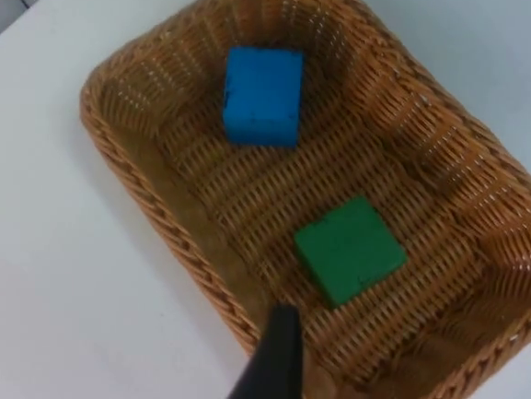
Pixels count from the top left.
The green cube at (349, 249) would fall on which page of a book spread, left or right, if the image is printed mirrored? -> left
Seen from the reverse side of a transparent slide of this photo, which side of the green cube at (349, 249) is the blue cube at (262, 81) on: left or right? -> right
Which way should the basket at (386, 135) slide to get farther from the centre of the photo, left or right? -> right
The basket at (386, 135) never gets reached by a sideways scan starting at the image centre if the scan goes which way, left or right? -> left
